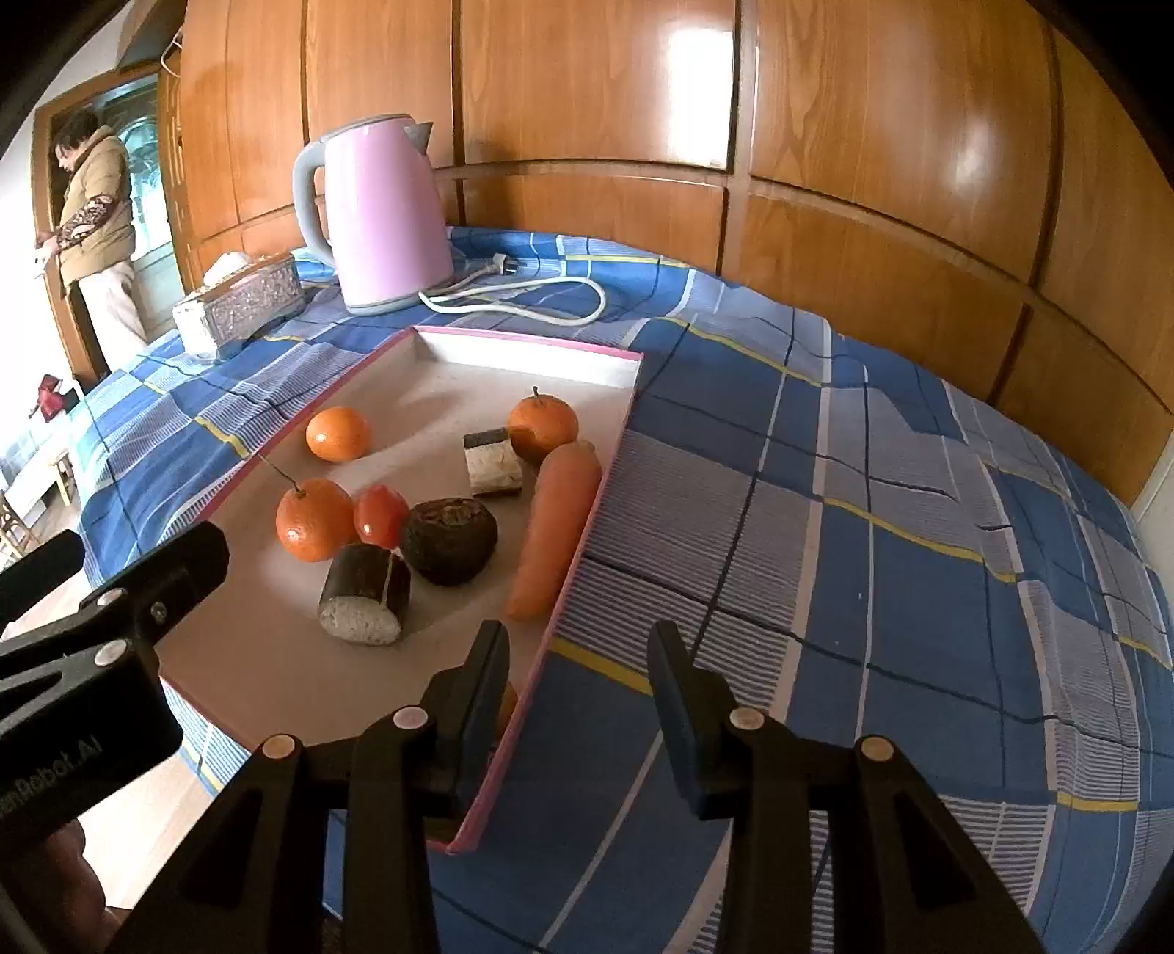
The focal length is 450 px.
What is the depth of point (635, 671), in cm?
16.3
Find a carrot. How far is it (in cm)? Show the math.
Pixel: (569, 478)
Opposite edges: (529, 522), (579, 539)
Apparent size = √((579 - 529)² + (539 - 522)²) = 53 px
True size ≈ 2.2 cm
Depth = focal length · true size / apparent size = 450 · 2.2 / 53 = 18.7 cm
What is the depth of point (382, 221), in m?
0.382
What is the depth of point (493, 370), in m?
0.321
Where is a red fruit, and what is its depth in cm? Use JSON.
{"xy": [381, 511], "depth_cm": 18.4}
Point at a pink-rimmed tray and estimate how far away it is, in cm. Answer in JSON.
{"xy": [254, 660], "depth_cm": 15.0}
